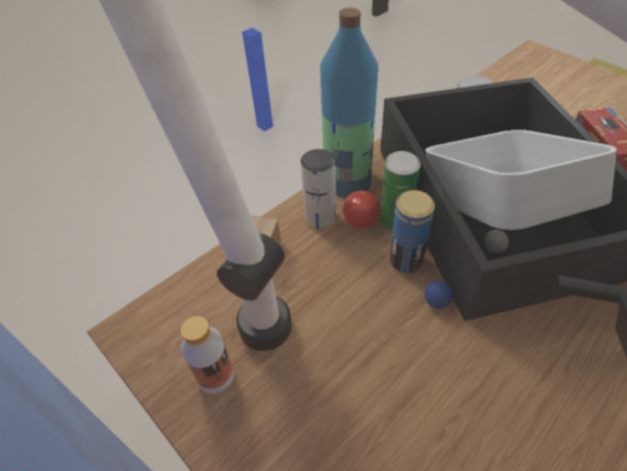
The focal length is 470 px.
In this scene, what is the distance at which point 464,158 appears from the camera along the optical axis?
2.702ft

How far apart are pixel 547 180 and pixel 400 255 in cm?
22.8

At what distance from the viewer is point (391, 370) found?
0.625m

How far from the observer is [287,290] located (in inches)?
28.31

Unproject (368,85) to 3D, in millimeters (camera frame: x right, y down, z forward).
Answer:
(81, -220, 684)

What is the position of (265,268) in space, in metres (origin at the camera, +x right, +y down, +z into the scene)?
(-0.054, 0.038, 0.548)

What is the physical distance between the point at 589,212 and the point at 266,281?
1.875 ft

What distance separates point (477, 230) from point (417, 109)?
251 mm

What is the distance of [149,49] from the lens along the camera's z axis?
37.1 centimetres

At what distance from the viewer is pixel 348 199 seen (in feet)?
2.527

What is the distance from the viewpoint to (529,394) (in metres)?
0.593

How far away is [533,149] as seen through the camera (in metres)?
0.811

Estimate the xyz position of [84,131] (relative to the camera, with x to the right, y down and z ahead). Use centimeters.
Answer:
(-116.0, -52.7, 248.7)

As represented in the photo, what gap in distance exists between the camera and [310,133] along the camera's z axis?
7.910 ft

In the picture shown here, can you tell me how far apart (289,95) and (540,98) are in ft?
6.448

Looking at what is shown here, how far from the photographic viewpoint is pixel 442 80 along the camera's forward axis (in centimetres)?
270.4
